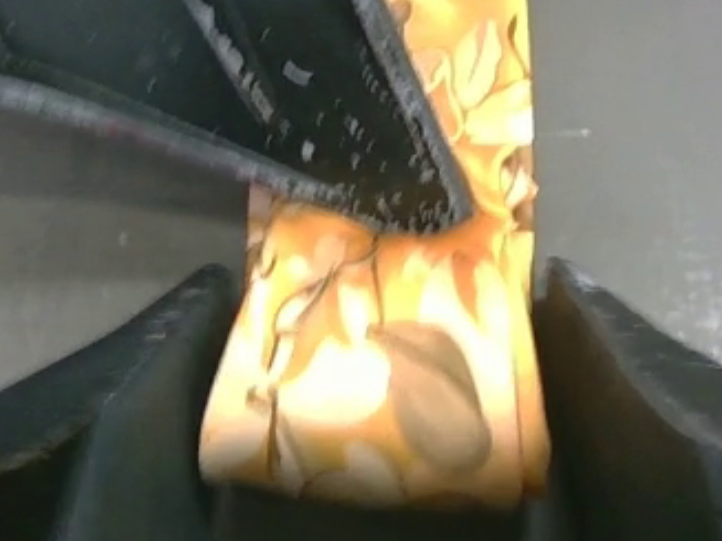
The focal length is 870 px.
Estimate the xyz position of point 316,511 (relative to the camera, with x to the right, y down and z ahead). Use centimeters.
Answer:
(-0.7, 3.8, 14.1)

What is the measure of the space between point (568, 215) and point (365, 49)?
2.16 inches

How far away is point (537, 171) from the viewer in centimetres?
16.1

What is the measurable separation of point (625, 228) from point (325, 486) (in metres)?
0.072

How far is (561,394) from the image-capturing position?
0.430 ft

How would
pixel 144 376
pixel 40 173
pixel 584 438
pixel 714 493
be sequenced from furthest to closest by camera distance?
1. pixel 40 173
2. pixel 584 438
3. pixel 144 376
4. pixel 714 493

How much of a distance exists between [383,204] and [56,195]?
6.9 cm

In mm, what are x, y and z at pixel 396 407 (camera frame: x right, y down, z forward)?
(5, 19, 122)

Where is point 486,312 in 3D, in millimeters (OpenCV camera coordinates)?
(19, 6, 129)

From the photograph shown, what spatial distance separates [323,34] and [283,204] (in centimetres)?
3.1

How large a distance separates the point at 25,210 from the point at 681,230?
0.401ft

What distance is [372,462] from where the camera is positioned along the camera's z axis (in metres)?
0.123

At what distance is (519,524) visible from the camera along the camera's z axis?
13.8cm

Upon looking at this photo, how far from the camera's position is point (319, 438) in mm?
123

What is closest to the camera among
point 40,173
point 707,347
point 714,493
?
point 714,493

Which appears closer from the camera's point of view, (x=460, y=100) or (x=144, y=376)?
(x=144, y=376)

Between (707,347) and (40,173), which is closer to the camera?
(707,347)

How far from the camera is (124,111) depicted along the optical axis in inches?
4.93

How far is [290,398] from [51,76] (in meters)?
0.058

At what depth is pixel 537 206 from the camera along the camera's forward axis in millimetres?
159

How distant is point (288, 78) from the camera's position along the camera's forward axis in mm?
125

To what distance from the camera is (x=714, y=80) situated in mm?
167
